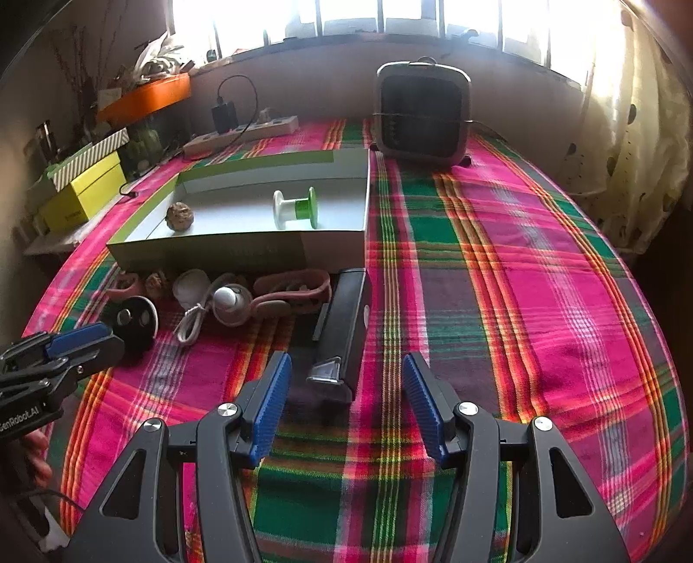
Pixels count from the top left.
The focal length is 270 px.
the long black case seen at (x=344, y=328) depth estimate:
11.8cm
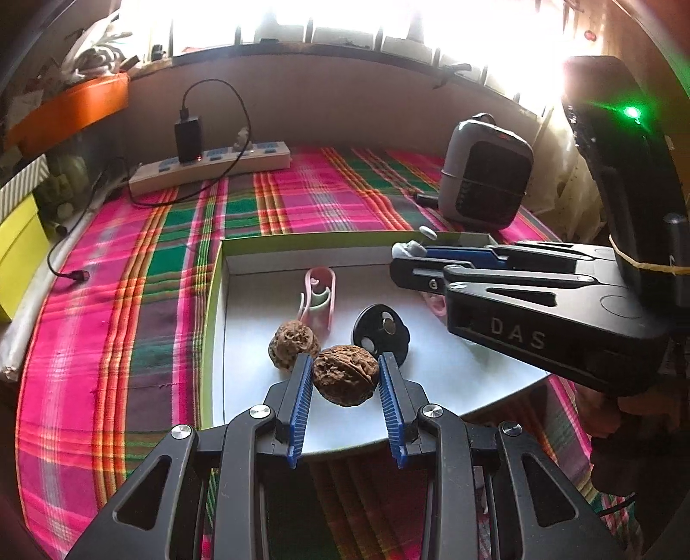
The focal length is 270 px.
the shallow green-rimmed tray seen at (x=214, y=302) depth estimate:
14.7cm
